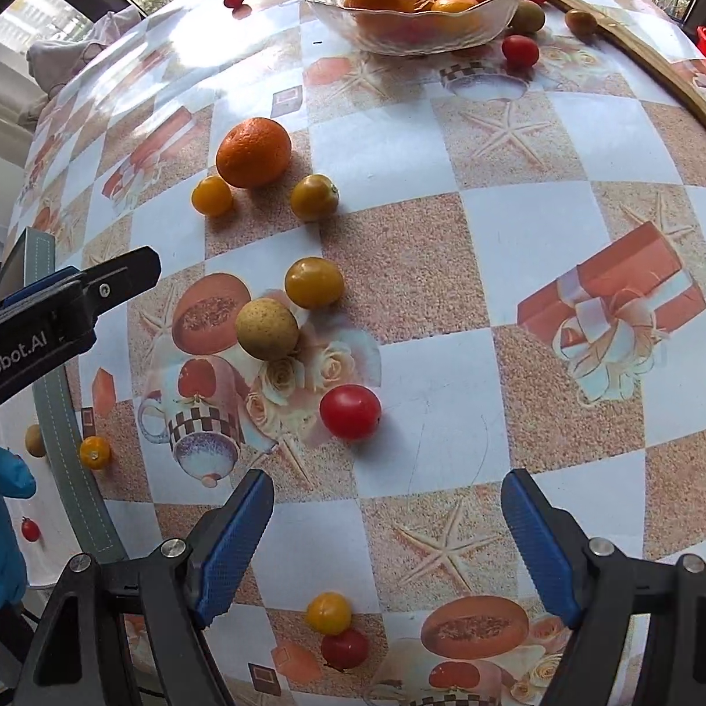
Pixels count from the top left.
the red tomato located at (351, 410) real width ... 2.4cm
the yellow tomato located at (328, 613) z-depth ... 13.6cm
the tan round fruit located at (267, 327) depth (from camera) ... 13.3cm
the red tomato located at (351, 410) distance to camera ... 13.2cm
